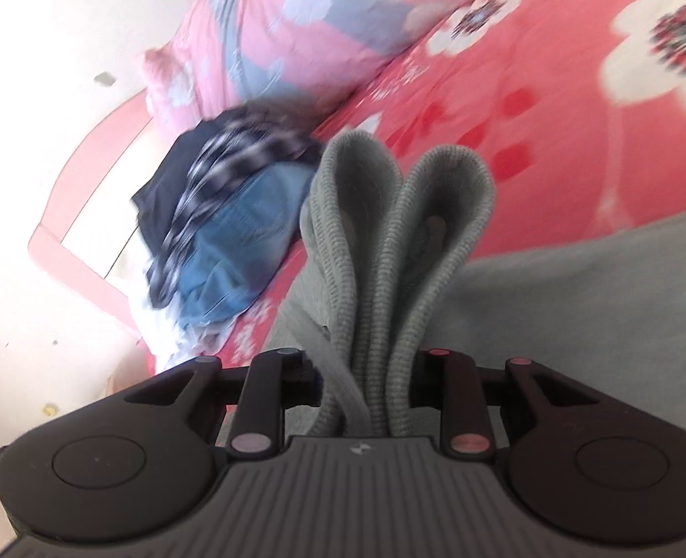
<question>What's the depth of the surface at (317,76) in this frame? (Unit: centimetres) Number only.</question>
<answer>72.0</answer>
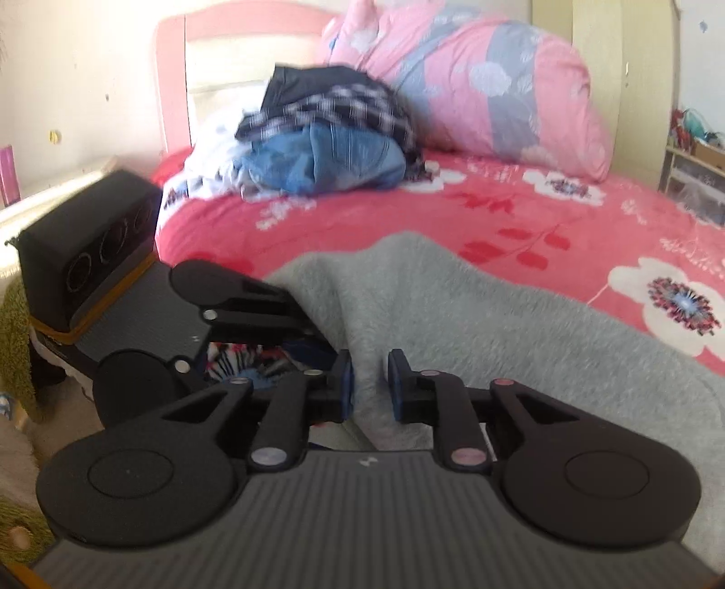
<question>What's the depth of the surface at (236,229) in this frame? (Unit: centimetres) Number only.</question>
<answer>46.4</answer>
